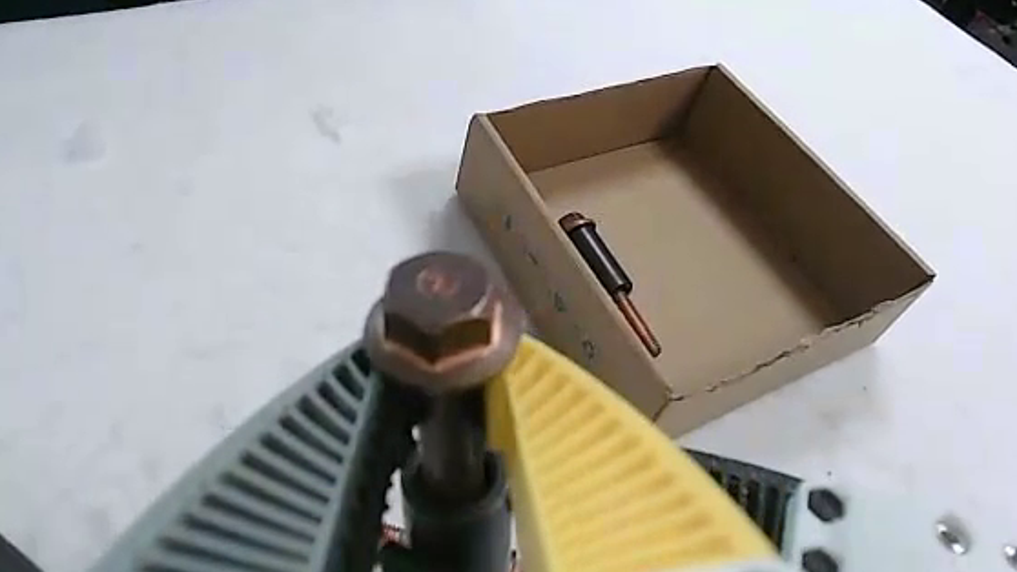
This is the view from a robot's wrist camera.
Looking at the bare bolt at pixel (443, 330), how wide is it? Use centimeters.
about 1.9 cm

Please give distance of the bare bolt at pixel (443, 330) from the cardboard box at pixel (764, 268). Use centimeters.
about 32.3 cm

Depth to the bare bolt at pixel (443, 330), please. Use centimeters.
about 10.9 cm

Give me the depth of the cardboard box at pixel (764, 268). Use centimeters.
about 39.9 cm

